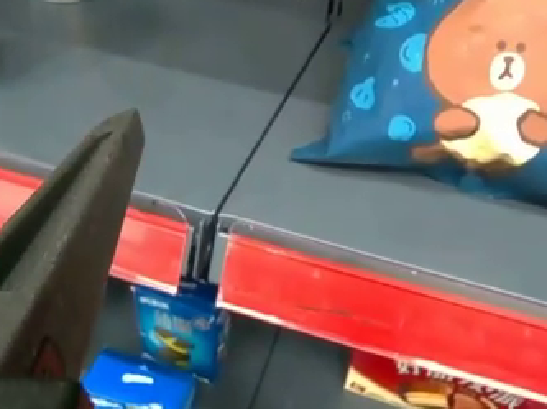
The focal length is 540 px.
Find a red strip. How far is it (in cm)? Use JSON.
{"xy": [380, 316], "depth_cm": 27.4}
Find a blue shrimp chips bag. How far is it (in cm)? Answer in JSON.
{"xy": [487, 41], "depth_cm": 26.8}
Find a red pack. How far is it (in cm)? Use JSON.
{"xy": [450, 399], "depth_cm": 59.7}
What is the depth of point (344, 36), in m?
0.474
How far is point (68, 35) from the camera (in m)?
0.419
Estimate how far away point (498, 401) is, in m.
0.577
